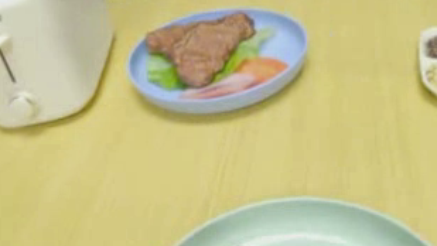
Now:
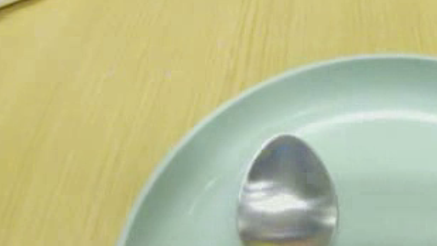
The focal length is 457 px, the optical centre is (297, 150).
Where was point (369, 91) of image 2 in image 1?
[292, 222]
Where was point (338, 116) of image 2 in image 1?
[275, 235]
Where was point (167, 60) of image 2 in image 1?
[164, 188]
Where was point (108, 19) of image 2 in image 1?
[121, 148]
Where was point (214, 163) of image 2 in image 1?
out of view
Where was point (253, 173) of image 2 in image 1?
out of view
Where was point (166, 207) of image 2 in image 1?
out of view
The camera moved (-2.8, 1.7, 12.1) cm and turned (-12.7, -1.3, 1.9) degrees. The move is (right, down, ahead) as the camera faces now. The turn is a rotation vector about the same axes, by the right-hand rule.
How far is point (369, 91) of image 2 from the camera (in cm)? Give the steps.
Same point in image 1: (292, 222)
Lens distortion: too large to triangulate
Depth ≈ 20.4 cm
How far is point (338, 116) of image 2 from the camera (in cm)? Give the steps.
Same point in image 1: (275, 235)
Lens distortion: too large to triangulate
Depth ≈ 20.3 cm
